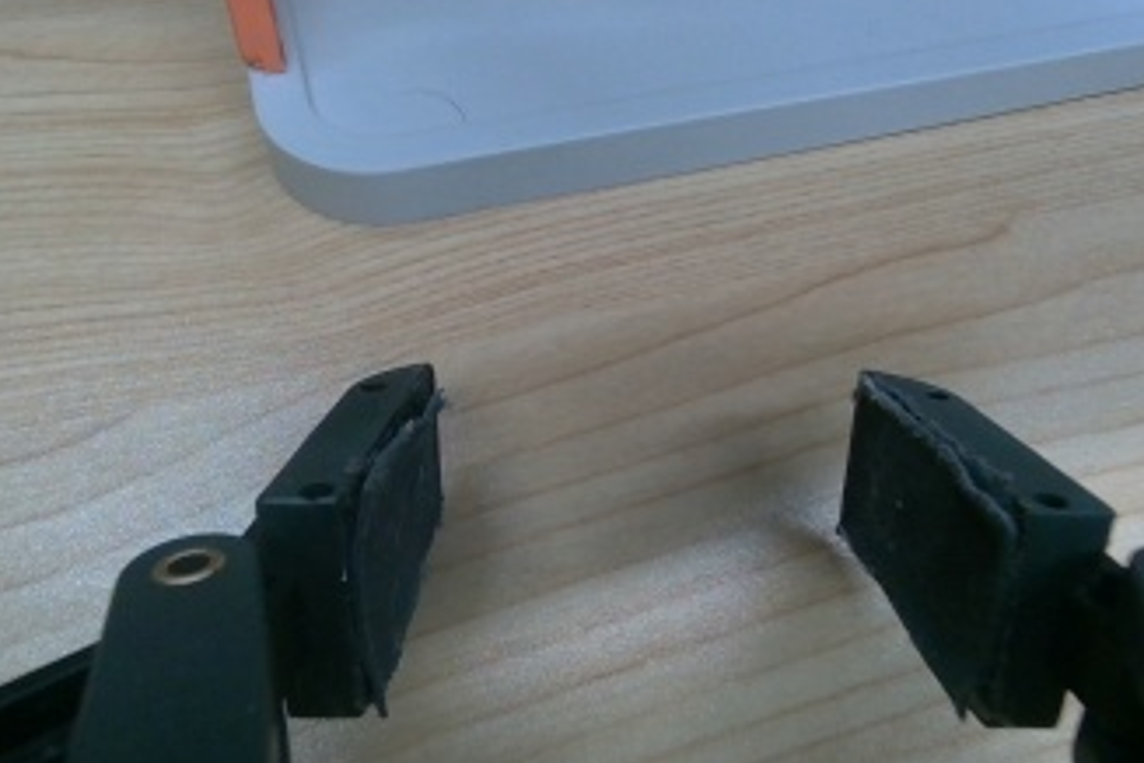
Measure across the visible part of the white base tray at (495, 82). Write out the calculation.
Actual size ~ 17.5 cm
Edge pixels: (253, 92), (1100, 92)
Size in pixels = 1100 - 253 = 847 px
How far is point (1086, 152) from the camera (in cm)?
15.8
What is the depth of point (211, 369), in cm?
11.7
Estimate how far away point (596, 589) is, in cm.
10.4
